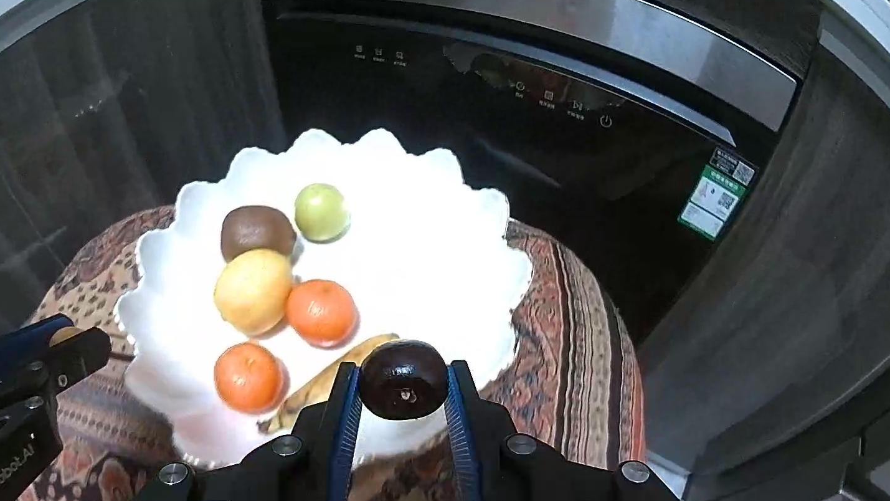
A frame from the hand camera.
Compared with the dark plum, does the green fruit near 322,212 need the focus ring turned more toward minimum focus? no
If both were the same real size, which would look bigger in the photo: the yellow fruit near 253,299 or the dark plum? the dark plum
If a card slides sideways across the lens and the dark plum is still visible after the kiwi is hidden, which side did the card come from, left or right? left
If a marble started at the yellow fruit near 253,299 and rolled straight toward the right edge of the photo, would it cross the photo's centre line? yes
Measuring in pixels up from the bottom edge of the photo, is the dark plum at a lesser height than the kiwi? yes
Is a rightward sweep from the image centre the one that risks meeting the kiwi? no
